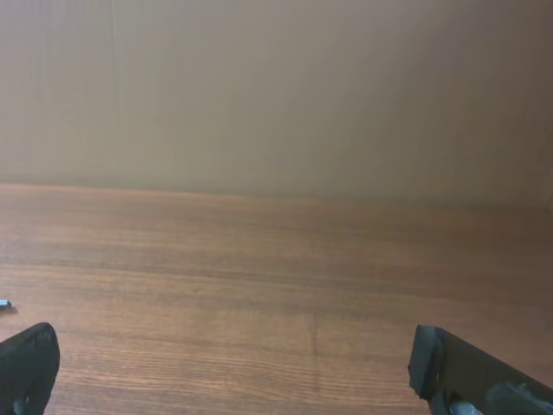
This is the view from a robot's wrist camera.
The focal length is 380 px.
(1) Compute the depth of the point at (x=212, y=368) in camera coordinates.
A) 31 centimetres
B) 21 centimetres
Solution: A
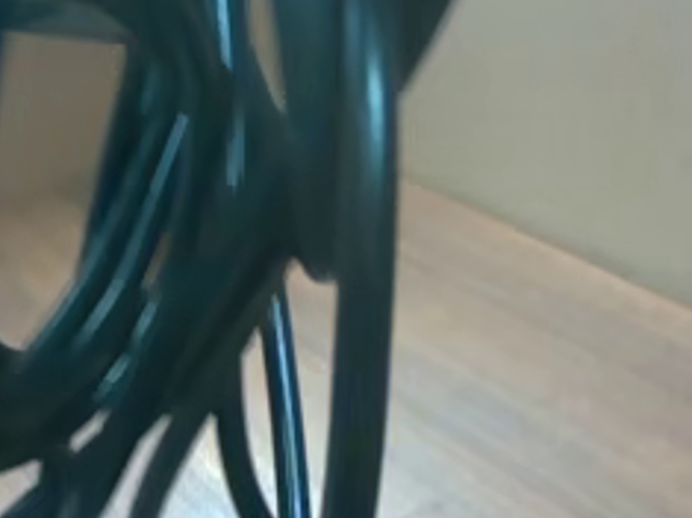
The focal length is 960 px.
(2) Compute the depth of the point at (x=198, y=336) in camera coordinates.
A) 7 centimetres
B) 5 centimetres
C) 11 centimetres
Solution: C
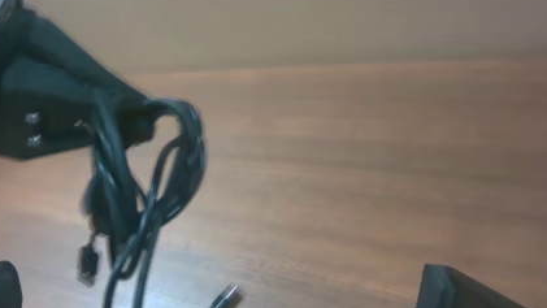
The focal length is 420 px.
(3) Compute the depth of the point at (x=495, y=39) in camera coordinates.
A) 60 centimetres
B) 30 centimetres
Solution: A
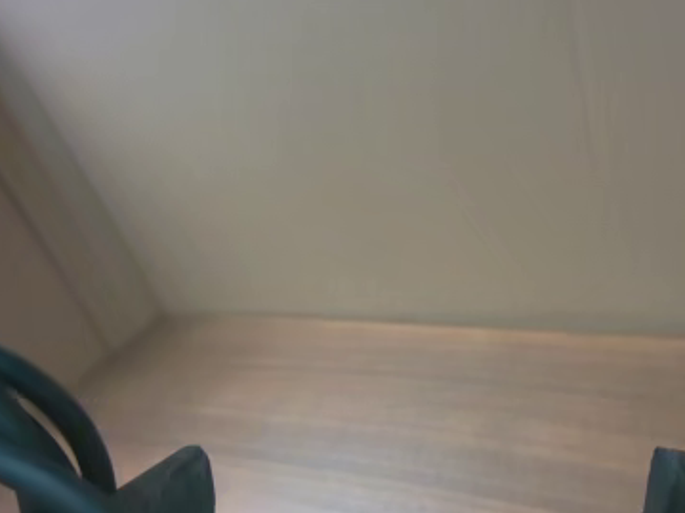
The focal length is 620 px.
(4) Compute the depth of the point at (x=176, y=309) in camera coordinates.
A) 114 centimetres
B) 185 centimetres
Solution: A
